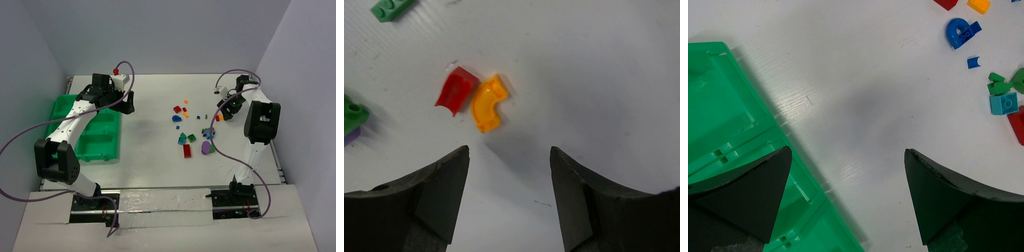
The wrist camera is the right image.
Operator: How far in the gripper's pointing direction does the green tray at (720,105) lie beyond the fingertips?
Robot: 118 mm
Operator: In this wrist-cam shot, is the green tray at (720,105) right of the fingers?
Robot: No
